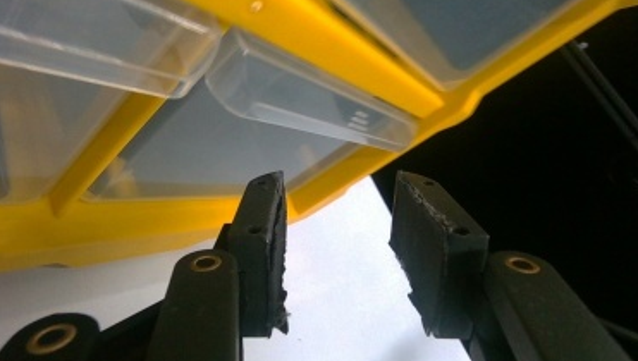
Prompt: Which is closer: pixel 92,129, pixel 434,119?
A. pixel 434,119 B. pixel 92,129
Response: B. pixel 92,129

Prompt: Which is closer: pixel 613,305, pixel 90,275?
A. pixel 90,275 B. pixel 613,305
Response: A. pixel 90,275

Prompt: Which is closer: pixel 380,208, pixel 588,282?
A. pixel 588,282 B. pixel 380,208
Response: B. pixel 380,208

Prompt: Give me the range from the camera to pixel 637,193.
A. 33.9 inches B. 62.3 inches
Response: A. 33.9 inches

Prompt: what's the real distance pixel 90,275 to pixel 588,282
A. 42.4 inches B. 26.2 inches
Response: A. 42.4 inches

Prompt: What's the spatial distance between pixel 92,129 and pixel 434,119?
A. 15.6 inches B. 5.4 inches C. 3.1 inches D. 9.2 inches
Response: B. 5.4 inches

